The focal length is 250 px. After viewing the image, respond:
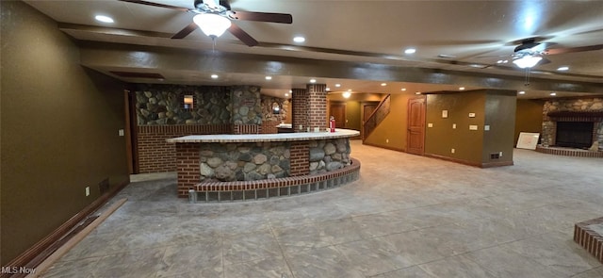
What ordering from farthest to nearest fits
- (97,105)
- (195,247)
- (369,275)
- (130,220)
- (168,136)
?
(168,136) → (97,105) → (130,220) → (195,247) → (369,275)

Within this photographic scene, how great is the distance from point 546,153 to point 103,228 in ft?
40.4

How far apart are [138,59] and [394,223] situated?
4051 mm

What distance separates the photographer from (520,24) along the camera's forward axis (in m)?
2.87

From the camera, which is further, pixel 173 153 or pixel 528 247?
pixel 173 153

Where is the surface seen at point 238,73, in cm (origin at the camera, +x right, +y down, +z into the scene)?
(-103, -107, 418)

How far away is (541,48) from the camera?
3.51m

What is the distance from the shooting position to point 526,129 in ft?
33.6

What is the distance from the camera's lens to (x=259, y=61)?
4156 mm

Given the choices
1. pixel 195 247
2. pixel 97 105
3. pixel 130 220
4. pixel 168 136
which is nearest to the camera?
pixel 195 247

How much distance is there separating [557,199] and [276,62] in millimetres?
4933

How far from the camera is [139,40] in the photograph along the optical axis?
10.9 ft

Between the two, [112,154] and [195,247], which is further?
[112,154]

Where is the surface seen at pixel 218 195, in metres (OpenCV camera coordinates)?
(-1.24, 0.84, 3.78)

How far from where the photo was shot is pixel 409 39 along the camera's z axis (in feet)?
11.2

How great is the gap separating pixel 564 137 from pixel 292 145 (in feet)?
35.6

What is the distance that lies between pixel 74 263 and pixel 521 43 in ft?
18.8

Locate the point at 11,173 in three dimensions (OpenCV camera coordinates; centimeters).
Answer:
(-241, 29, 211)

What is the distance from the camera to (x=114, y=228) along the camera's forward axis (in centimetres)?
291

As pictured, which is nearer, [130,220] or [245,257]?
[245,257]

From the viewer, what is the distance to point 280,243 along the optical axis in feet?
8.41

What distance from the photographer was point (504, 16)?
264 cm

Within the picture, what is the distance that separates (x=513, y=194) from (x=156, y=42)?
5.95 metres
